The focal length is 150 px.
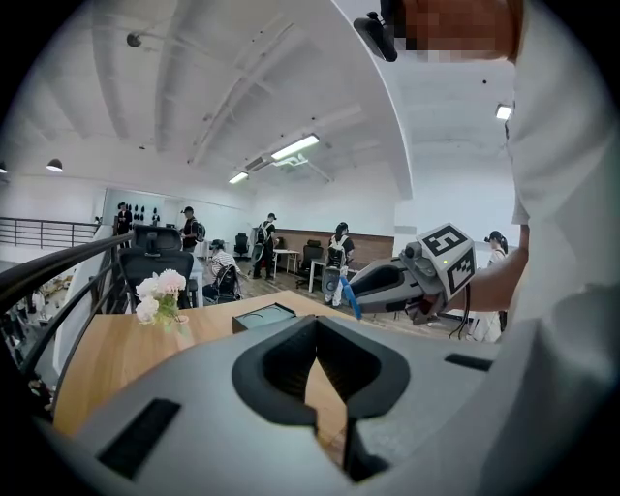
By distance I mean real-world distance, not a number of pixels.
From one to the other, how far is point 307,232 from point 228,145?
305.7 cm

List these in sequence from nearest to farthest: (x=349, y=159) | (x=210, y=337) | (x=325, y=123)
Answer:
(x=210, y=337) < (x=325, y=123) < (x=349, y=159)

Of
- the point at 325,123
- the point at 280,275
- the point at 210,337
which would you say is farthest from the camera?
the point at 280,275

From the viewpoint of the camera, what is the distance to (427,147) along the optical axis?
80.31 inches

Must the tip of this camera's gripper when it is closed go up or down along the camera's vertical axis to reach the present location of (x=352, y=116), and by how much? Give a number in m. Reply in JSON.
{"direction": "up", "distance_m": 2.101}

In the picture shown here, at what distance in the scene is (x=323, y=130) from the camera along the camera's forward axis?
7.300 feet

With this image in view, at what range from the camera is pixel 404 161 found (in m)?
1.243

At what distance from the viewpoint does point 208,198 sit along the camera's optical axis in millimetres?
4104

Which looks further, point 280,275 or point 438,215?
point 280,275

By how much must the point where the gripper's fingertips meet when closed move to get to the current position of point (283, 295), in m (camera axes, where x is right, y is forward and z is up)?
(-0.230, 0.927, -0.323)

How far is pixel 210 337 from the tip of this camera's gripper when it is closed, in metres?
0.671

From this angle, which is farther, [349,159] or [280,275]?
[280,275]

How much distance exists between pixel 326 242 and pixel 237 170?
3520mm

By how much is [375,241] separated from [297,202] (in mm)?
2453

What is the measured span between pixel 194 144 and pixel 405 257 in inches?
187.48

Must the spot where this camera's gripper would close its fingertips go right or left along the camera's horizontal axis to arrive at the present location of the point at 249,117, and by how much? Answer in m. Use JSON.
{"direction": "left", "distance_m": 1.175}

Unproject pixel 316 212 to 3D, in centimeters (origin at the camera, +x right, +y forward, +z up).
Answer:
(8.2, 378.0, 87.0)

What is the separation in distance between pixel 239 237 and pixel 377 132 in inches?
194.96

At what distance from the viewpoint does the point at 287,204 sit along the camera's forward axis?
4.416 meters

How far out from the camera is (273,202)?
476.8 centimetres

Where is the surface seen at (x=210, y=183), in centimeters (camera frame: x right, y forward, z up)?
(-343.0, 407.2, 207.8)

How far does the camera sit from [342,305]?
2466 mm

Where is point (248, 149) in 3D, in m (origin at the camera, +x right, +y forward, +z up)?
(-1.613, 3.073, 2.396)

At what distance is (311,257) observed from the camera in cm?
340.3

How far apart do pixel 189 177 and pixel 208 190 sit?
762 millimetres

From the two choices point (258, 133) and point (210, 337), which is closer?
point (210, 337)

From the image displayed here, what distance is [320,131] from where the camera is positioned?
226.3 centimetres
